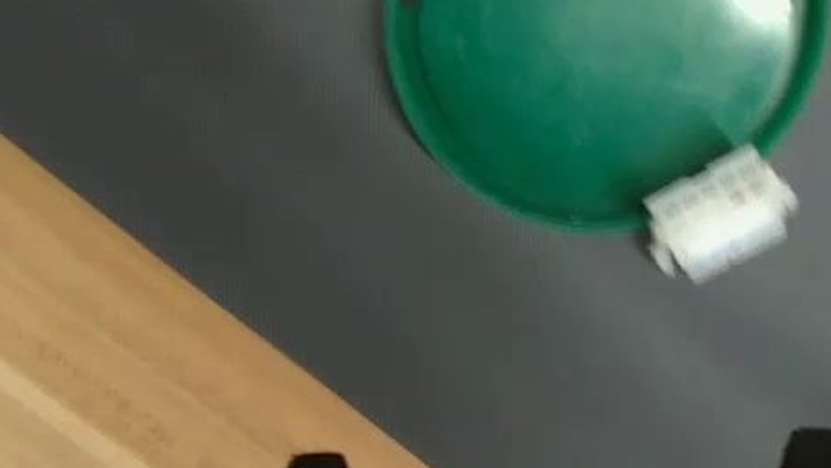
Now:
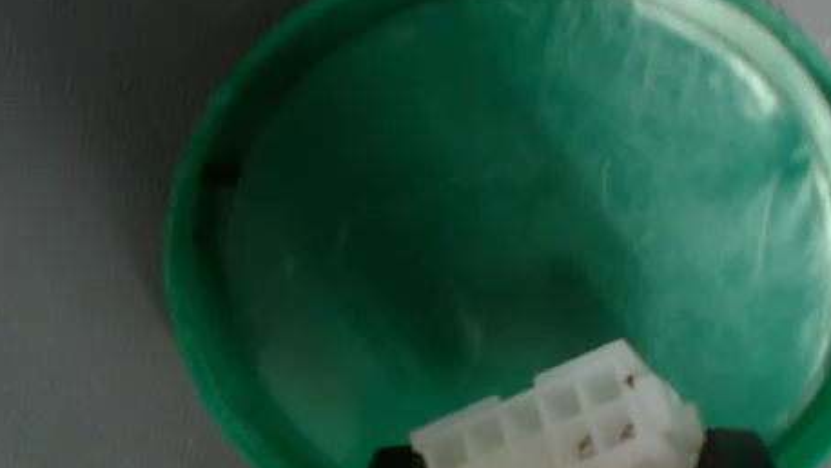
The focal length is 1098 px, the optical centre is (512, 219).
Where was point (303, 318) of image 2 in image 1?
[473, 76]
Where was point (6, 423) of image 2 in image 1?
[302, 208]
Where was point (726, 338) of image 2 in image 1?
[732, 22]
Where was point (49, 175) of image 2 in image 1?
[306, 25]
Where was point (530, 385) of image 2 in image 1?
[620, 86]
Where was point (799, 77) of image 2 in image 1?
out of view
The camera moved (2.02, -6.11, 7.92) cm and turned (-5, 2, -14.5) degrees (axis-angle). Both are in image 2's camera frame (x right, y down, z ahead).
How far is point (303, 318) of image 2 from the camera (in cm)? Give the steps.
Match in image 1: (473, 76)
Lens distortion: small
With the camera's turn undone = (473, 76) rotated by (5, -2, 14.5) degrees = (484, -32)
Shift in y = -32 - 318 = -350 px
Pixels from centre = -32 - 219 = -251 px
Depth = (focal length × move down - pixels from centre × move ahead) / shift = (1098 × (-6.11) - (-251) × 7.92) / (-350) = (-6708.78 - (-1987.92)) / (-350) = -4720.86 / (-350) = 13.5 cm
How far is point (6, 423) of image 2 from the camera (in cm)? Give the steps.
Match in image 1: (302, 208)
Lens distortion: small
With the camera's turn undone = (302, 208) rotated by (5, -2, 14.5) degrees = (283, 54)
Shift in y = 54 - 423 = -369 px
Pixels from centre = 54 - 219 = -165 px
Depth = (focal length × move down - pixels from centre × move ahead) / shift = (1098 × (-6.11) - (-165) × 7.92) / (-369) = (-6708.78 - (-1306.8)) / (-369) = -5401.98 / (-369) = 14.6 cm
